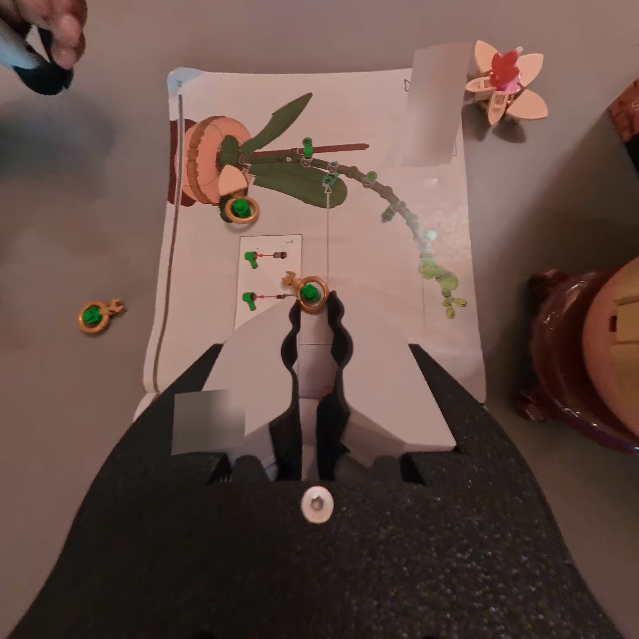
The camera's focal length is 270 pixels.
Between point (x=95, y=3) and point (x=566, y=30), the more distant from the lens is point (x=95, y=3).
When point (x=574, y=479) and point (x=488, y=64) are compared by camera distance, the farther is point (x=488, y=64).
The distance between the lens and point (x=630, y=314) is eight centimetres.
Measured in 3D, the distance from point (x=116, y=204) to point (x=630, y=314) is twenty-four centimetres.
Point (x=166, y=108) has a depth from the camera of seventeen centimetres.
